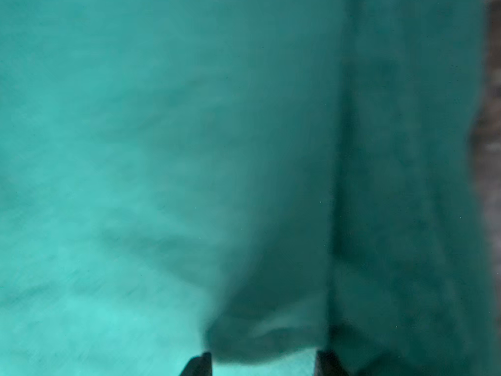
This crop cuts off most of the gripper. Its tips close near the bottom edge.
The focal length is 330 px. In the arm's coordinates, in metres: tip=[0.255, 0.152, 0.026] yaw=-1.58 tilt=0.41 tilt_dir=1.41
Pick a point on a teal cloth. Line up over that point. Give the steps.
Teal cloth: at (133, 90)
Going straight down, the gripper lands at: (266, 353)
Gap right in the picture ≈ -0.029 m
Gap up in the picture ≈ 0.071 m
Picture right, in the arm's axes = (cos(yaw), sin(yaw)) = (cos(-1.58), sin(-1.58)) = (-0.009, -1.000)
Picture up, in the arm's axes = (-sin(yaw), cos(yaw)) = (1.000, -0.009)
Move = gap right · picture right + gap up · picture up = -0.029 · (-0.009, -1.000) + 0.071 · (1.000, -0.009) = (0.071, 0.028) m
Goal = tip + move = (0.255, 0.152) + (0.071, 0.028) = (0.326, 0.180) m
Distance to move = √(0.071² + 0.028²) = 0.076 m
Lined up to begin with (within 0.02 m)? 0.076 ≥ 0.02, so no
